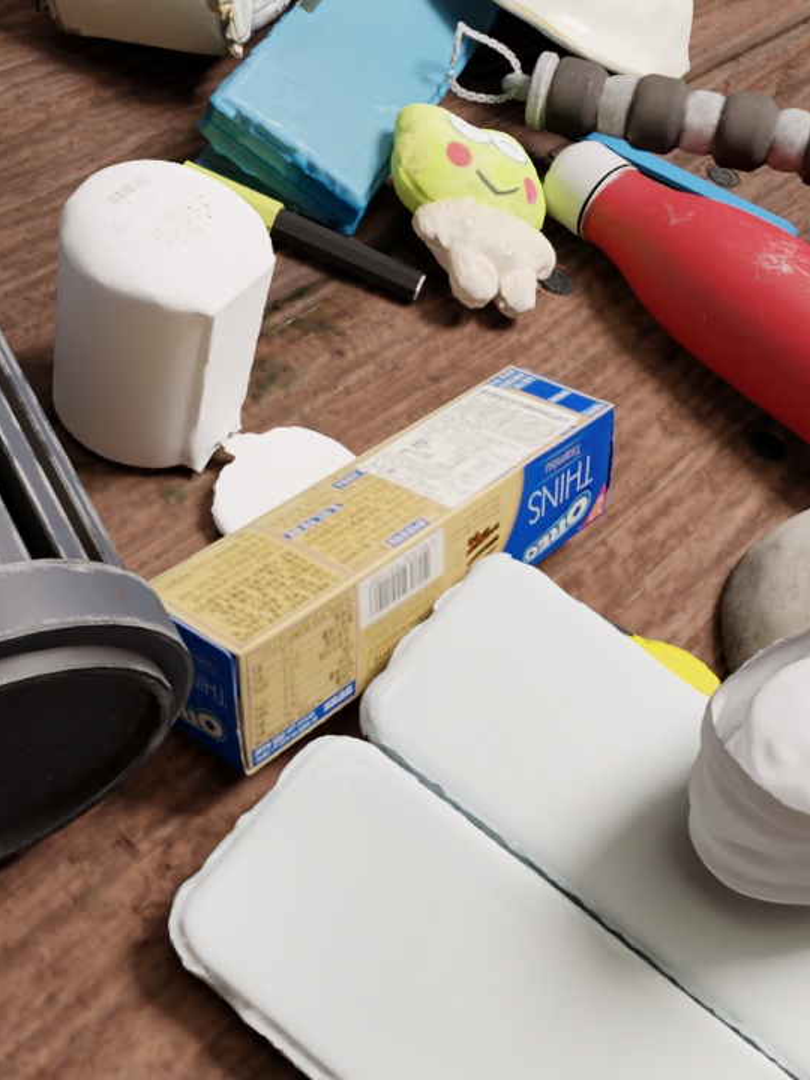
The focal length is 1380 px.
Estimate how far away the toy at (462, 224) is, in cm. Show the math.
Edges: (415, 104), (519, 317)
True size ≈ 11.5 cm
Apparent size = sqrt((519 - 415)^2 + (317 - 104)^2) = 237 px
Distance from the camera = focal length * true size / apparent size = 1380 * 11.5 / 237 = 67.0 cm
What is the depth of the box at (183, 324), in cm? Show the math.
Edges: (223, 182), (223, 535)
True size ≈ 13.3 cm
Apparent size = 535 - 182 = 353 px
Distance from the camera = focal length * true size / apparent size = 1380 * 13.3 / 353 = 52.0 cm
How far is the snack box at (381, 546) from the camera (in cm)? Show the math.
Edges: (178, 718), (612, 405)
True size ≈ 19.8 cm
Apparent size = sqrt((612 - 178)^2 + (718 - 405)^2) = 535 px
Distance from the camera = focal length * true size / apparent size = 1380 * 19.8 / 535 = 51.1 cm
